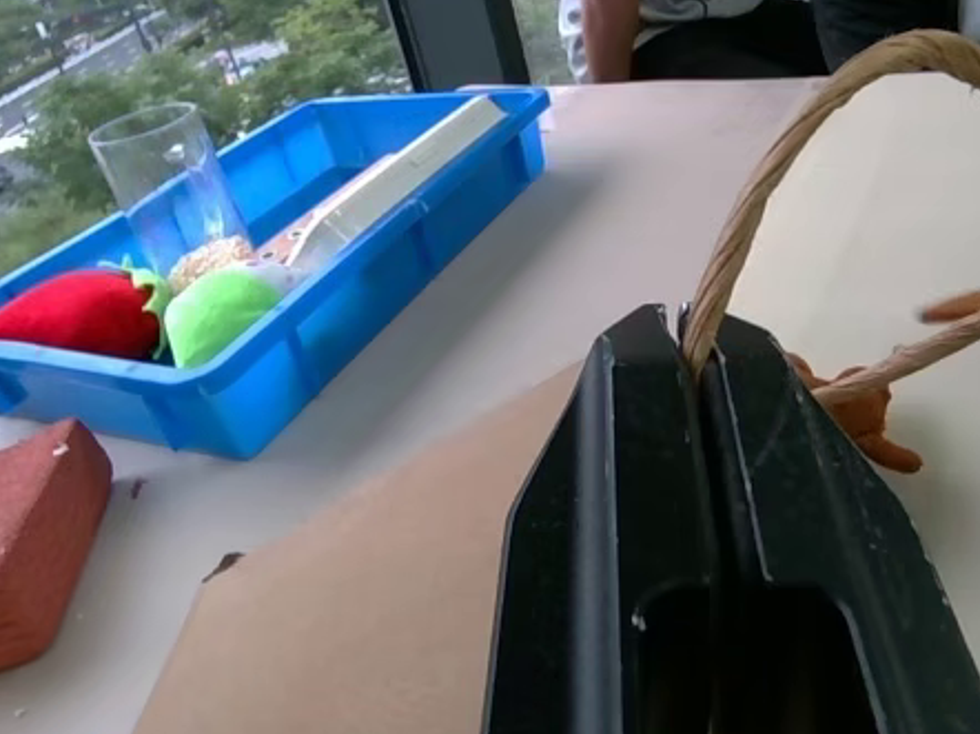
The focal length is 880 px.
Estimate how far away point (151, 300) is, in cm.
48.1
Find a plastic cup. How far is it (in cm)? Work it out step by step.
Pixel: (156, 156)
Edge pixels: (137, 110), (193, 248)
Size in the image = √((193 - 137)² + (248 - 110)²) = 149 px
Real size ≈ 8.8 cm
Depth = focal length × real size / size in the image = 880 × 8.8 / 149 = 52.0 cm
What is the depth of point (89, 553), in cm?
38.1
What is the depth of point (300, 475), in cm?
39.9
